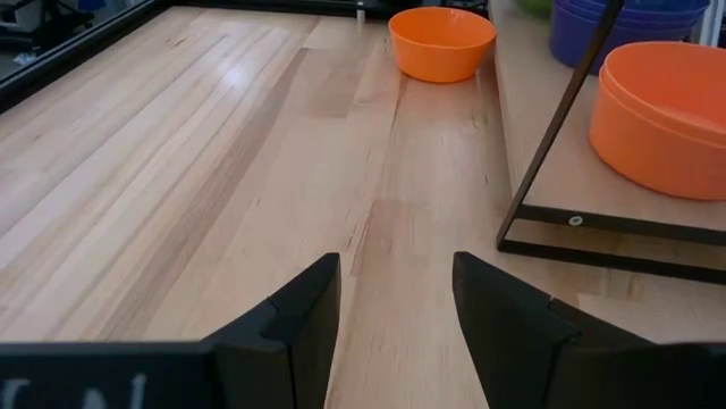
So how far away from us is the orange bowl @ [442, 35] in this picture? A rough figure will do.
45 centimeters.
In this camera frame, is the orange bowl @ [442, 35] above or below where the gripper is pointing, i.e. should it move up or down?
Up.
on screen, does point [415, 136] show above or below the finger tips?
Above.
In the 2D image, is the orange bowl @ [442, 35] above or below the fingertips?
Above.
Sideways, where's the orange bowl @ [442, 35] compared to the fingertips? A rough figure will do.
8 centimeters right.
